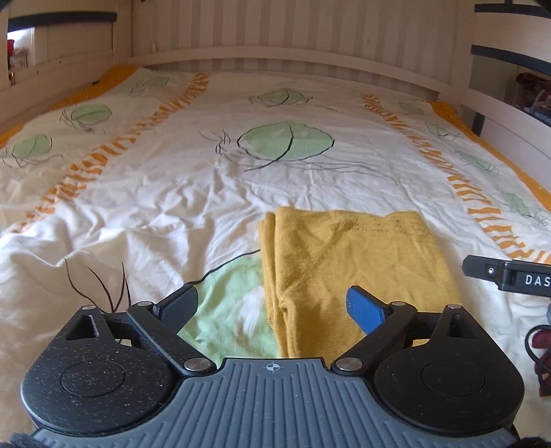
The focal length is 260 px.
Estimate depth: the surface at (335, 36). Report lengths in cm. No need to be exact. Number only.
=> 102
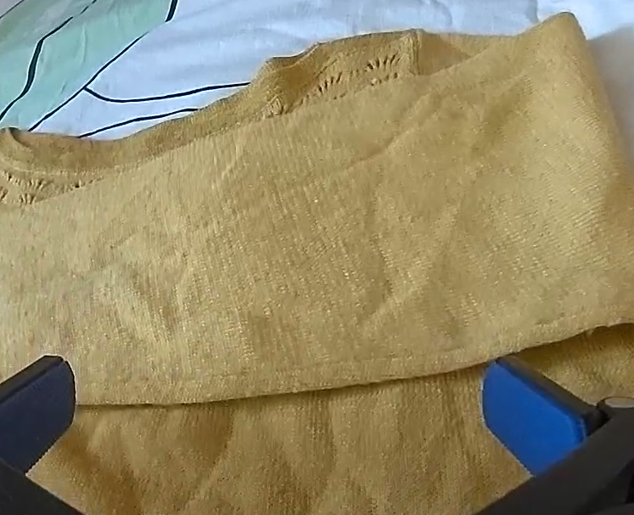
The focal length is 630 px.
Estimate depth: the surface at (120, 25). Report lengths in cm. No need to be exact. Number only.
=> 38
